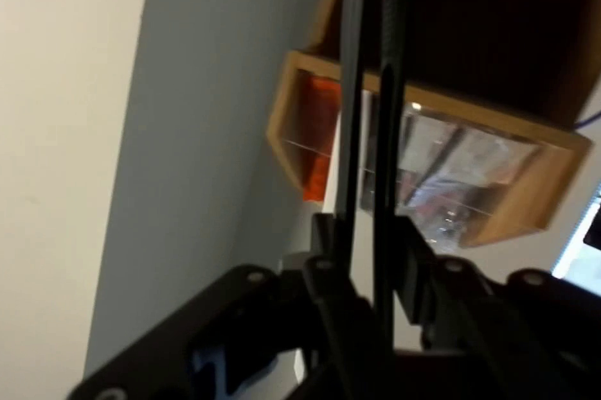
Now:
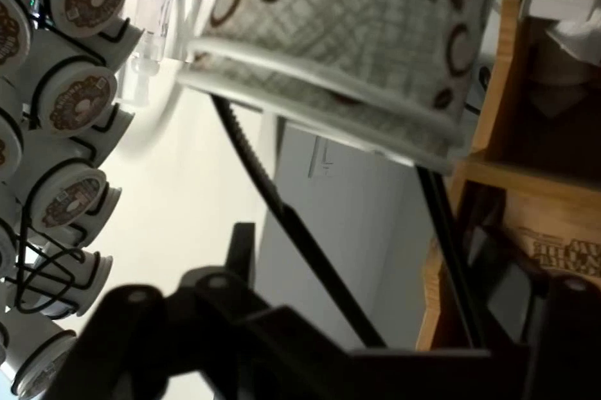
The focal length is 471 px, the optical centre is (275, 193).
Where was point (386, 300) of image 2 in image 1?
hidden
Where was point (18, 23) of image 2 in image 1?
out of view
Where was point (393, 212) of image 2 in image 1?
[283, 42]
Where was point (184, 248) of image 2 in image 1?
[68, 52]
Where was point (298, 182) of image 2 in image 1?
out of view
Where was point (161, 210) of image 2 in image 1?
[37, 12]
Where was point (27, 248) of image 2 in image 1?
out of view
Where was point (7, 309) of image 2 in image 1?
out of view
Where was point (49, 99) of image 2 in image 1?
out of view
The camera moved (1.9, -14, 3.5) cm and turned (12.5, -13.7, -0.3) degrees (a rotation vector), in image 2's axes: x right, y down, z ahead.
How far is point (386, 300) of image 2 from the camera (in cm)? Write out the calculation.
Same point in image 1: hidden, so can't triangulate
Depth ≈ 98.3 cm
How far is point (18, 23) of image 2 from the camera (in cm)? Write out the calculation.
Same point in image 1: out of view, so can't triangulate
Depth ≈ 23.4 cm
